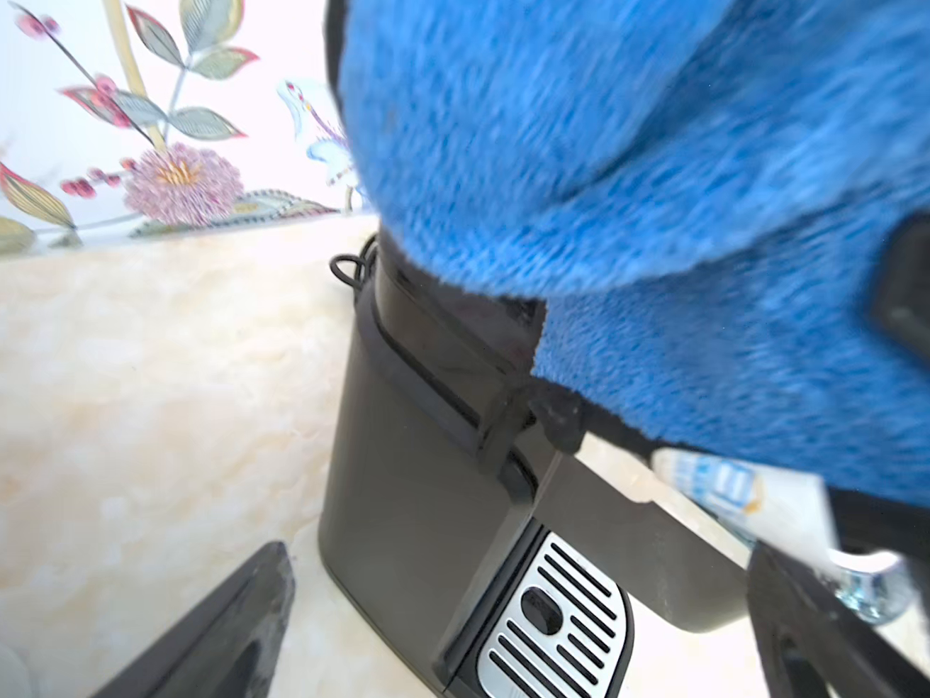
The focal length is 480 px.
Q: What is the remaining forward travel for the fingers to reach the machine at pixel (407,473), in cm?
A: About 7.6 cm
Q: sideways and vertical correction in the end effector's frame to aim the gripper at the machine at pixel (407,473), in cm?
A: Left: 4.5 cm, down: 5.3 cm
